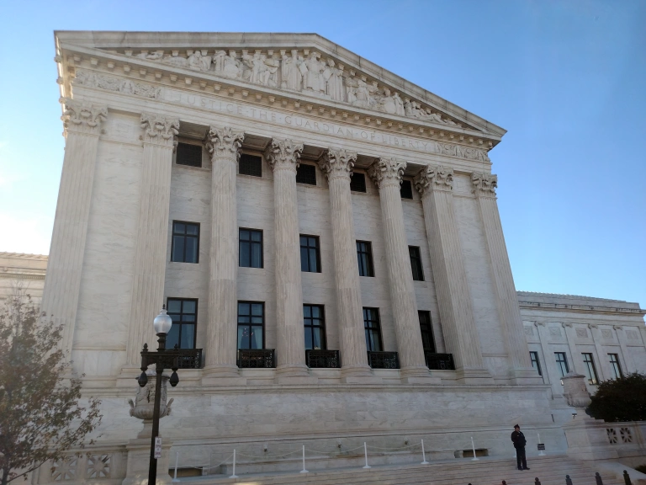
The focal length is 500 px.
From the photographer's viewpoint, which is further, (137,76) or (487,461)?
(137,76)

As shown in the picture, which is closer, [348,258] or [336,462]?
[336,462]

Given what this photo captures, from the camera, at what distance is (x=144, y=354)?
12.2 m

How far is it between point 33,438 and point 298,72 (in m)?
22.6

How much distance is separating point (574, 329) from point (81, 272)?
44667mm

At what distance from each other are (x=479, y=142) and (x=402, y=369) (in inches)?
636

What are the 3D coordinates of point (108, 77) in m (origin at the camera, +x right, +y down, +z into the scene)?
(-10.35, -7.99, 24.27)

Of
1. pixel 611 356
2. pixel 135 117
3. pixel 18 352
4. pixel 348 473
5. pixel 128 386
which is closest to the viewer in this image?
pixel 18 352

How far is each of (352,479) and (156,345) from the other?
9378 mm

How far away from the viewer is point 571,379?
67.8 feet

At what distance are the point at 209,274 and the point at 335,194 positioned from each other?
27.3 feet

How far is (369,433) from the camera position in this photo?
21.9 metres

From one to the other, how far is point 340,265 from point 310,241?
105 inches

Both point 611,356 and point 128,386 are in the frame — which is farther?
point 611,356

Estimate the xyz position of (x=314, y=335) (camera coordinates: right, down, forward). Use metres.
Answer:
(-0.44, 4.65, 25.09)

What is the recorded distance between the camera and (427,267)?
95.6 feet

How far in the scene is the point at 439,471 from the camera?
17453mm

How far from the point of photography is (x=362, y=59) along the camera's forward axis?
30484 mm

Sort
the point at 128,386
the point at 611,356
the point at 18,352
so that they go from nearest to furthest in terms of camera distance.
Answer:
the point at 18,352 < the point at 128,386 < the point at 611,356

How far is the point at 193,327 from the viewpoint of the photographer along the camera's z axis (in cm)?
2264

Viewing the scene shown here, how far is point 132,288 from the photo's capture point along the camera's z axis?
21234mm

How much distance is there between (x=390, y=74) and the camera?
30844mm

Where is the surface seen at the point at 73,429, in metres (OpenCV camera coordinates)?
(-8.76, 6.54, 17.62)
